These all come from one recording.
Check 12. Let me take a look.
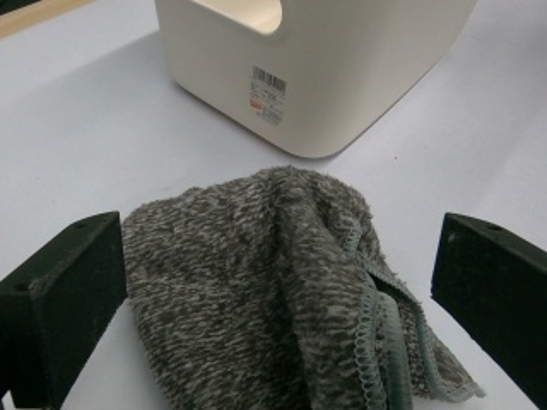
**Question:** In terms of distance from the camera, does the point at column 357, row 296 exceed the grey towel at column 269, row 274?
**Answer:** no

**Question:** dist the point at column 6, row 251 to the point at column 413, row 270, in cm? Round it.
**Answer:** The direct distance between the point at column 6, row 251 and the point at column 413, row 270 works out to 24 centimeters.

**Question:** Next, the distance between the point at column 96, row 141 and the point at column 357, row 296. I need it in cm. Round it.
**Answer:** The straight-line distance between the point at column 96, row 141 and the point at column 357, row 296 is 23 centimeters.

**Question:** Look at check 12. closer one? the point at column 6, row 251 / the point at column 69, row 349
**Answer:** Comparing how far the point at column 6, row 251 and the point at column 69, row 349 are from the camera, the nearer is the point at column 69, row 349.

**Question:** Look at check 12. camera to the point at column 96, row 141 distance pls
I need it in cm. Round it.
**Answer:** The range from the camera to the point at column 96, row 141 is 26 centimeters.

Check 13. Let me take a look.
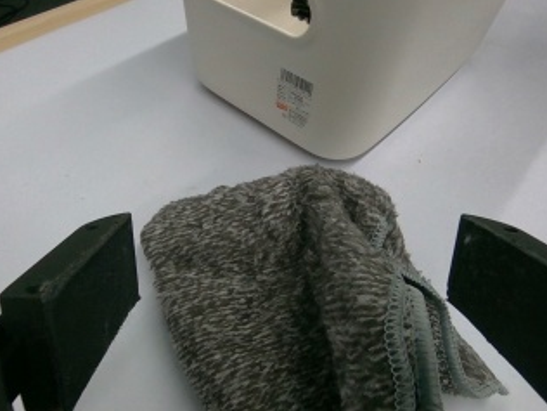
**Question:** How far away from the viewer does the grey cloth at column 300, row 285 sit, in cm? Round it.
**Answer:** In camera coordinates, the grey cloth at column 300, row 285 has a depth of 17 centimeters.

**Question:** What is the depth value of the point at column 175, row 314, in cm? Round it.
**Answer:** The distance between the lens and the point at column 175, row 314 is 17 centimeters.

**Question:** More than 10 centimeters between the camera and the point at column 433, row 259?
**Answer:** yes

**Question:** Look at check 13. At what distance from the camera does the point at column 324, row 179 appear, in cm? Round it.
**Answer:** The point at column 324, row 179 lies at roughly 18 centimeters from the camera.

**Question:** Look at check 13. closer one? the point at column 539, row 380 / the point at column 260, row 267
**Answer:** In the depth comparison of the point at column 539, row 380 and the point at column 260, row 267, the closer one is the point at column 539, row 380.

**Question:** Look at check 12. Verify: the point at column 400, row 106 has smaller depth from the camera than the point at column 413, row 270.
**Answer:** no

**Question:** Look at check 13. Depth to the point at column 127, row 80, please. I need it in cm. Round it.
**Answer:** Relative to the camera, the point at column 127, row 80 sits at a depth of 32 centimeters.

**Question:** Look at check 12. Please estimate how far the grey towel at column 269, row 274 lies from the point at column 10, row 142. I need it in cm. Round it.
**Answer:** The direct distance between the grey towel at column 269, row 274 and the point at column 10, row 142 works out to 22 centimeters.

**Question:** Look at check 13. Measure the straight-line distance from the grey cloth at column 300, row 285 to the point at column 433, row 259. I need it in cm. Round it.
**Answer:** The Euclidean distance from the grey cloth at column 300, row 285 to the point at column 433, row 259 measures 10 centimeters.

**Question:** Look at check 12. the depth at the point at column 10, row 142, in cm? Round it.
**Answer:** From where the picture was taken, the point at column 10, row 142 is about 26 centimeters away.

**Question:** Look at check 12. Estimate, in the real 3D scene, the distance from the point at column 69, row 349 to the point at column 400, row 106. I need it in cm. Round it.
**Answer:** The estimated distance from the point at column 400, row 106 to the point at column 69, row 349 is 31 centimeters.

